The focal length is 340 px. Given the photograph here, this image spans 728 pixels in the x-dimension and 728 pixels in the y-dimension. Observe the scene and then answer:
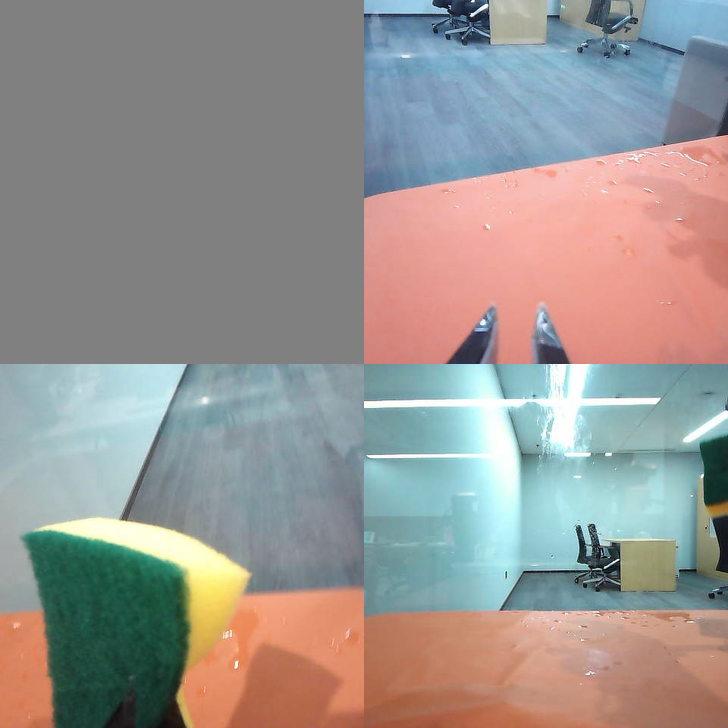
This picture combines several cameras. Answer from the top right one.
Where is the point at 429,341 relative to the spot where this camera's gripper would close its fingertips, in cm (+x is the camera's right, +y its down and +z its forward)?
(-8.5, 8.9, 18.3)

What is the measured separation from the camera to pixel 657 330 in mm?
295

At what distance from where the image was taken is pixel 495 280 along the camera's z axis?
1.092 feet

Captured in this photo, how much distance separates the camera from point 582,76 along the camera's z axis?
351.3cm

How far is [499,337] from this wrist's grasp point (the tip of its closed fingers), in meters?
0.210

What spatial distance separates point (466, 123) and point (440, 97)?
562mm

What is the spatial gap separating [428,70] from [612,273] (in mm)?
3436

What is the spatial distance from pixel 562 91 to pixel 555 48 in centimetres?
171.3

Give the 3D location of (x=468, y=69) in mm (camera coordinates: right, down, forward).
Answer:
(-774, -1124, 3459)

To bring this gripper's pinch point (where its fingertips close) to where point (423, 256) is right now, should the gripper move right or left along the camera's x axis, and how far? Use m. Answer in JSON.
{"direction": "left", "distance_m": 0.117}

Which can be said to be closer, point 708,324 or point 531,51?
point 708,324

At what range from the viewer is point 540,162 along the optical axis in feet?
6.404

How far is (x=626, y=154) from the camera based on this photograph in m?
0.578

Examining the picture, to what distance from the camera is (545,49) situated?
14.591 feet

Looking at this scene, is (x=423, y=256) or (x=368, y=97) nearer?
(x=423, y=256)

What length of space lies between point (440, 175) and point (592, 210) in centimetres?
147.9

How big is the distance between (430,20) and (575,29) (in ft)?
7.695

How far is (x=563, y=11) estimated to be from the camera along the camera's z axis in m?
5.710

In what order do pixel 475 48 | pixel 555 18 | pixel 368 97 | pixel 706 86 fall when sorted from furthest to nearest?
pixel 555 18 > pixel 475 48 > pixel 368 97 > pixel 706 86

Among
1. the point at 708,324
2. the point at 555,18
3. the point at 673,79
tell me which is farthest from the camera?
the point at 555,18

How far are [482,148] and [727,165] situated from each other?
165.8 centimetres

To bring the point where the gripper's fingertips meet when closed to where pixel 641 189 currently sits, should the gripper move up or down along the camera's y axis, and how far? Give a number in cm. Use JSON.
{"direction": "up", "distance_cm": 2.8}

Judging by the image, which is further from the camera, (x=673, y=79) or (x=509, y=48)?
(x=509, y=48)

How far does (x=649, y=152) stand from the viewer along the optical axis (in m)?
0.586

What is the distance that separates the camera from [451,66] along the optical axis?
3.503 meters

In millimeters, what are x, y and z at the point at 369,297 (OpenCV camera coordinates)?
(-157, 103, 311)

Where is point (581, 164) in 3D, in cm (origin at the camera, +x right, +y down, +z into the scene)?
(5.6, -2.8, 54.0)
